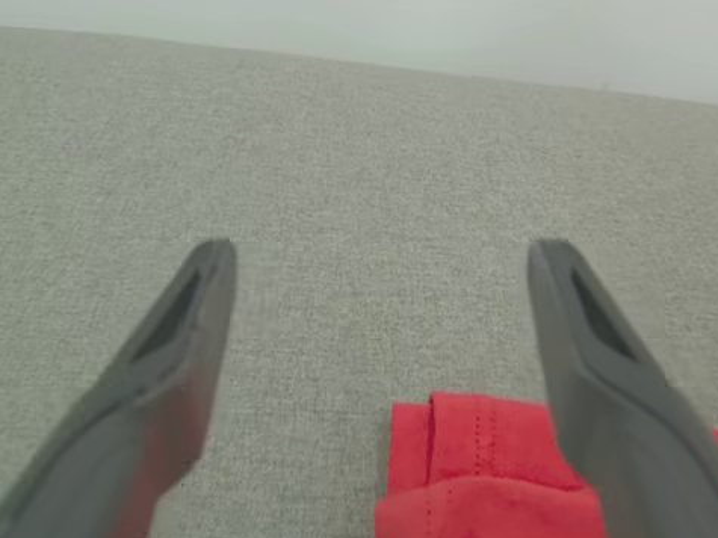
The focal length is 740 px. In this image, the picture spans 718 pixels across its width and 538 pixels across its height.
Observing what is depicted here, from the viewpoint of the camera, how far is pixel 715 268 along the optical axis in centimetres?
28.8

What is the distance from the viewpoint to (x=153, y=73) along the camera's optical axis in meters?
0.368

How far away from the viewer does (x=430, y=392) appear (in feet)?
0.758

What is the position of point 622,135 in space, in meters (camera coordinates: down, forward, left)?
(-0.069, 0.371, -0.133)

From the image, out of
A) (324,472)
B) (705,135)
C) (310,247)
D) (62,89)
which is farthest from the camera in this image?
(705,135)

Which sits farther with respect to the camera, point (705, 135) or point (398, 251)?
point (705, 135)

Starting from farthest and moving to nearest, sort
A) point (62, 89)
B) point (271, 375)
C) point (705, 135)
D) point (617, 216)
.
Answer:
point (705, 135), point (62, 89), point (617, 216), point (271, 375)

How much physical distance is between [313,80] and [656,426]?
1.097 feet

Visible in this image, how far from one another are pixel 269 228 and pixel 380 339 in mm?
65

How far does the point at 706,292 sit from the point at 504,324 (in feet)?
0.276

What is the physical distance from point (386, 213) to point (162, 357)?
207 millimetres

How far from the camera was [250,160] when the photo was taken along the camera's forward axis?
1.016ft

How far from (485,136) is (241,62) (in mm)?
144

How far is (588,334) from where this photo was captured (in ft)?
0.282

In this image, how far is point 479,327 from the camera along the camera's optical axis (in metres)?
0.251

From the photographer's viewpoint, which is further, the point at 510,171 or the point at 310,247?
the point at 510,171

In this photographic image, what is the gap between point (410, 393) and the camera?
230 millimetres

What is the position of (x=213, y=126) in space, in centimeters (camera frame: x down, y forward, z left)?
(-6.5, 32.9, 6.6)

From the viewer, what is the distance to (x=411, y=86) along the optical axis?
1.284 feet

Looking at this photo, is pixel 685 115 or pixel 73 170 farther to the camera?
pixel 685 115

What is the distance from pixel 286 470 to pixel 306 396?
0.024 meters

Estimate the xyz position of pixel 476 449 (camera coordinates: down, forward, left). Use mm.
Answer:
(48, 204, -31)

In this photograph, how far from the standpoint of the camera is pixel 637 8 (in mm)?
545
